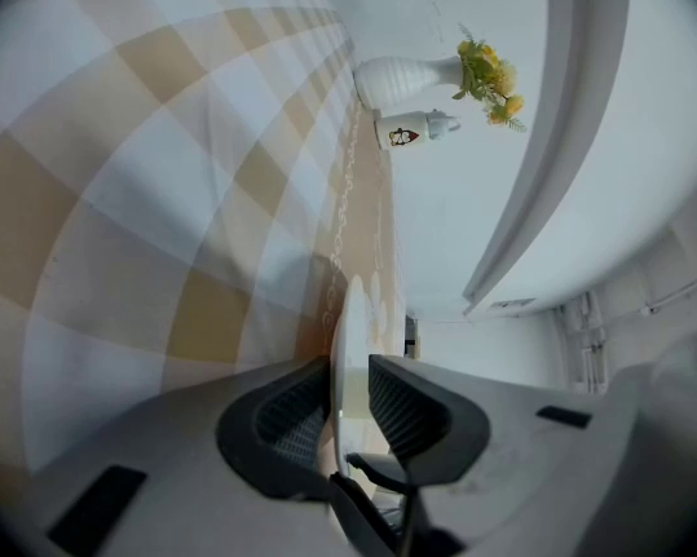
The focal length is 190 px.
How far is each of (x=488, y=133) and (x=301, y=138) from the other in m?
0.792

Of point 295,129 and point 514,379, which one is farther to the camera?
point 514,379

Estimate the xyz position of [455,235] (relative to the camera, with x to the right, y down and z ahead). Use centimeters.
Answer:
(66.2, -25.3, 109.4)

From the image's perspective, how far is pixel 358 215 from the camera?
23.3cm

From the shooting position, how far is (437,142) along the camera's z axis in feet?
1.929

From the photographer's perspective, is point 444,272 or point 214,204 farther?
point 444,272

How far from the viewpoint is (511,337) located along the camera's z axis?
91.38 inches

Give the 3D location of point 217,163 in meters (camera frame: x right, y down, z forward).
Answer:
(-0.051, -0.043, 0.060)

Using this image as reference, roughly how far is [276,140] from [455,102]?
2.344ft

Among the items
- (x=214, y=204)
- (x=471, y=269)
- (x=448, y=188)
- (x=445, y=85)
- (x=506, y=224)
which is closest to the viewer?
(x=214, y=204)

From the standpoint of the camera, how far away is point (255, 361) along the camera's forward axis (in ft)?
0.263

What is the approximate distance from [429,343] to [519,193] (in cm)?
252.2

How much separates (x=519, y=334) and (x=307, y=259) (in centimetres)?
340.9

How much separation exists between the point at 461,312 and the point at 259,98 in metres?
2.994

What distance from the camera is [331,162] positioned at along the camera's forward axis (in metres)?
0.162

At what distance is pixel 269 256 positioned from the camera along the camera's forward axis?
90 millimetres

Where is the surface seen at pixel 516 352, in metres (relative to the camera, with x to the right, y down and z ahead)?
(2.367, 1.108, 2.223)

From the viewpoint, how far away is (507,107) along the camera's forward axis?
0.215 meters

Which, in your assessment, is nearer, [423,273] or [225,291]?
[225,291]

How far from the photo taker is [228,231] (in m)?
0.068

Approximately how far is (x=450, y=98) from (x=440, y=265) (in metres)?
1.194

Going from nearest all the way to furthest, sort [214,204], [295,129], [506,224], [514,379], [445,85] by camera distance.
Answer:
1. [214,204]
2. [295,129]
3. [445,85]
4. [506,224]
5. [514,379]

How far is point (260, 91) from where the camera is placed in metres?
0.074
